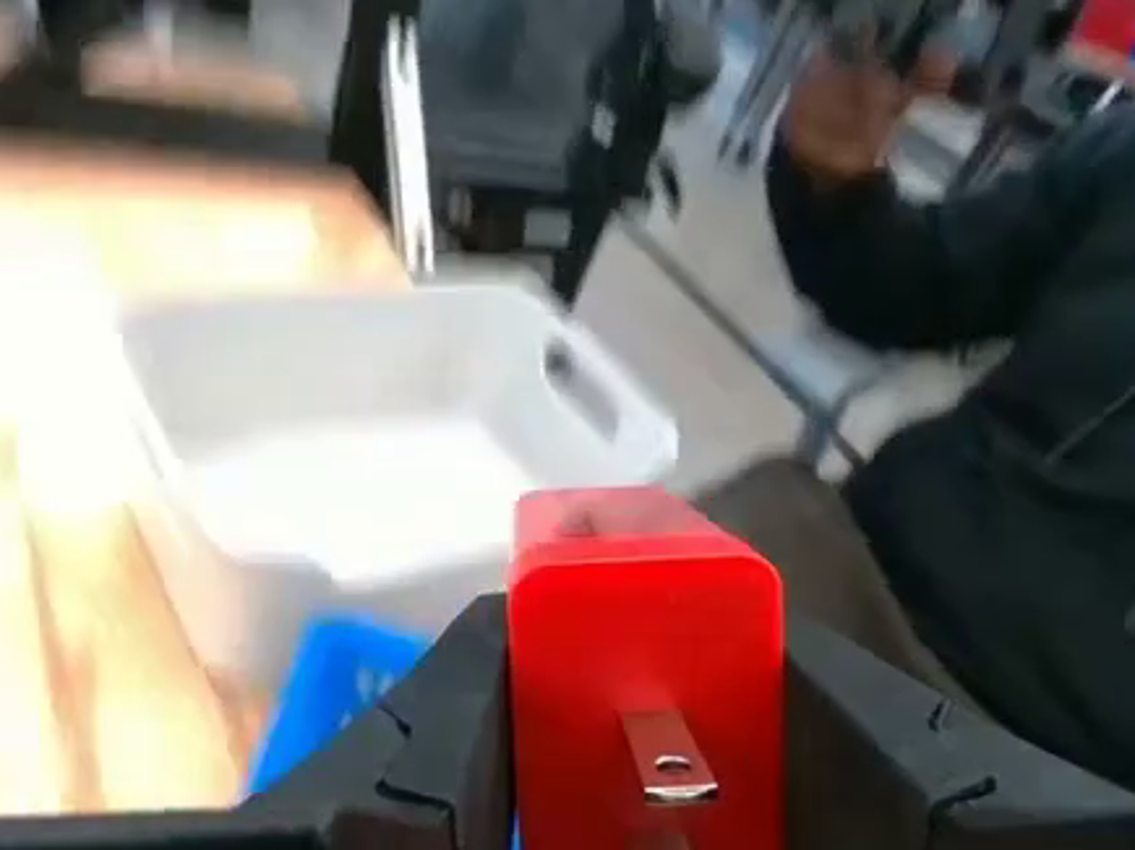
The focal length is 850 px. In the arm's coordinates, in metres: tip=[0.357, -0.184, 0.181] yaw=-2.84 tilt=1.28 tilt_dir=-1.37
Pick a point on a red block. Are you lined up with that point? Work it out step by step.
Red block: at (645, 653)
Going straight down, the gripper lands at: (625, 625)
Gap right in the picture ~ -0.006 m, after correcting for the viewing angle (in raw pixels, the point is right of the landing spot)
Gap up in the picture ~ -0.019 m
Picture right, in the arm's axes = (cos(yaw), sin(yaw)) = (cos(-2.84), sin(-2.84)) = (-0.955, -0.297)
Picture up, in the arm's axes = (-sin(yaw), cos(yaw)) = (0.297, -0.955)
Move = gap right * picture right + gap up * picture up = -0.006 * (-0.955, -0.297) + (-0.019) * (0.297, -0.955) = (0.000, 0.020) m
Goal = tip + move = (0.357, -0.184) + (0.000, 0.020) = (0.357, -0.164) m
Length of the move = sqrt(0.000**2 + 0.020**2) = 0.02000 m
Lined up (within 0.02 m)? 0.02000 >= 0.02, so no
